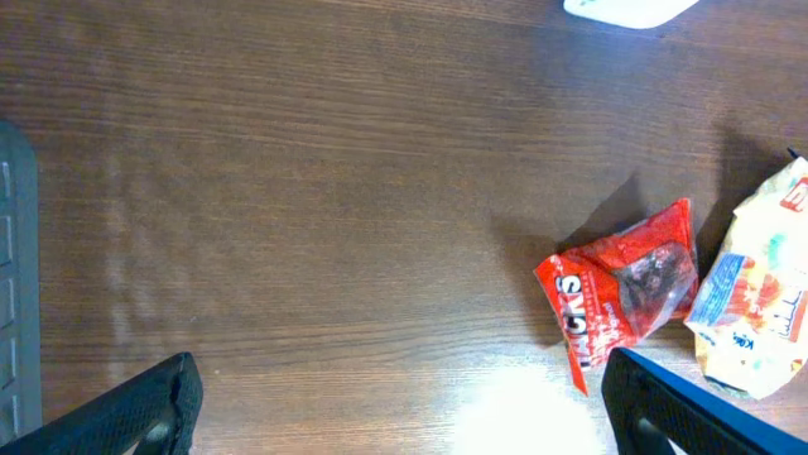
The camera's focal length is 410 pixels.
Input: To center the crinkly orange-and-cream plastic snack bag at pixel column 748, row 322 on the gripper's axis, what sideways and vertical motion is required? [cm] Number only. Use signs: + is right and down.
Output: (+27.3, +13.7)
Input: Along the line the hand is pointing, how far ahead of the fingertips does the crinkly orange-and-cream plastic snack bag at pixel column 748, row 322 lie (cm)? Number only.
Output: 18.7
